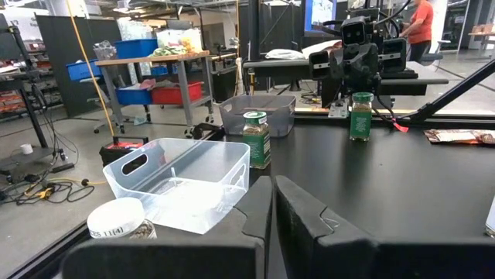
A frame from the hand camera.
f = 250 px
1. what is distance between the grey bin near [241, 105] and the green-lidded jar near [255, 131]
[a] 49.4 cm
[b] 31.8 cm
b
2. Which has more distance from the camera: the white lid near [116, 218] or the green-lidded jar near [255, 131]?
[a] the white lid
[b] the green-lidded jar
b
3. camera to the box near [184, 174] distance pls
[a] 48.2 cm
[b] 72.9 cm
a
